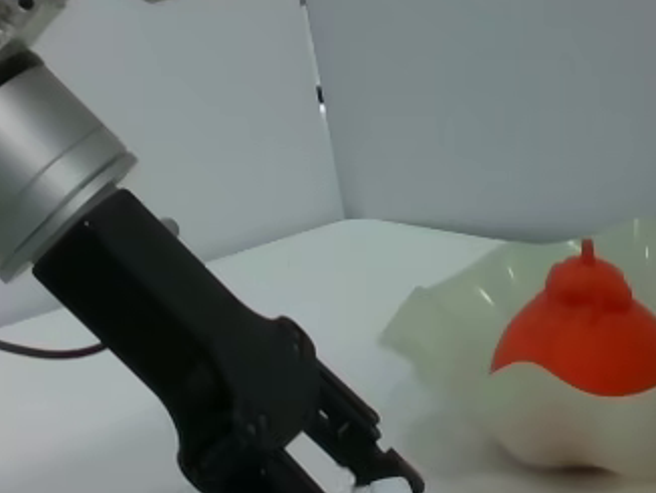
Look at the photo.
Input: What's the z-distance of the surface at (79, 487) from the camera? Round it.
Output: 58 cm
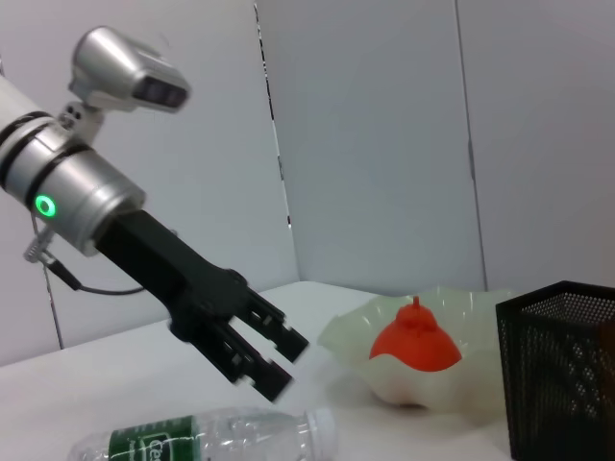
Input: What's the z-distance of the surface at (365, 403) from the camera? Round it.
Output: 52 cm
